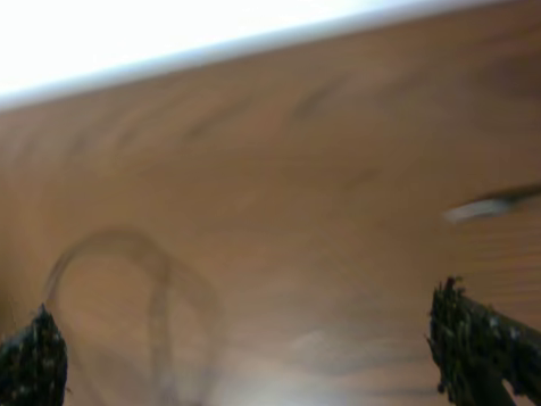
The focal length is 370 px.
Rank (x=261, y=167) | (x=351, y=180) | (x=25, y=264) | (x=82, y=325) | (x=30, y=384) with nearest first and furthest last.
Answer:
(x=30, y=384) < (x=351, y=180) < (x=261, y=167) < (x=82, y=325) < (x=25, y=264)

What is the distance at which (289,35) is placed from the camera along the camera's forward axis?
0.420m

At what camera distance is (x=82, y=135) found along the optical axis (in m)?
0.506

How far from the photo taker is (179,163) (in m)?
0.435

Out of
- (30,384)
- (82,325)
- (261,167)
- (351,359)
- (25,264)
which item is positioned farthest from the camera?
(25,264)

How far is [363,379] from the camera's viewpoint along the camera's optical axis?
12.48 inches

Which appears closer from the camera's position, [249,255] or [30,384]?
[30,384]

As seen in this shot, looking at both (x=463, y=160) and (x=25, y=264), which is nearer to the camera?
(x=463, y=160)

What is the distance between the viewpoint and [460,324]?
0.082 meters

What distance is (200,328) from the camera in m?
0.378

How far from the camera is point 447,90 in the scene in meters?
0.348

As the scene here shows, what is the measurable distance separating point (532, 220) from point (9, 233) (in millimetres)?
631

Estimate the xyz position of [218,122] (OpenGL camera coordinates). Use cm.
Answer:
(-6.1, 9.5, -42.8)

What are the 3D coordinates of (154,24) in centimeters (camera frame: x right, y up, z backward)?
(-13.0, 19.9, -39.9)

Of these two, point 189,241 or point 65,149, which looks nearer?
point 189,241

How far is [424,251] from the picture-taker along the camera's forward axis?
0.324 m

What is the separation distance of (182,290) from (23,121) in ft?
1.380

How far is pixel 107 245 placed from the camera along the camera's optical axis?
44.6 cm

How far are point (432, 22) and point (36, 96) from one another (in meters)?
0.557

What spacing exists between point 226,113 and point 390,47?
18.4 cm

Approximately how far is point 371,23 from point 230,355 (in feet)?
1.195

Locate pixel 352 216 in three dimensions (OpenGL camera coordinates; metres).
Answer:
(0.075, -0.013, -0.351)

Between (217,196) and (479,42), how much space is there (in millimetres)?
287
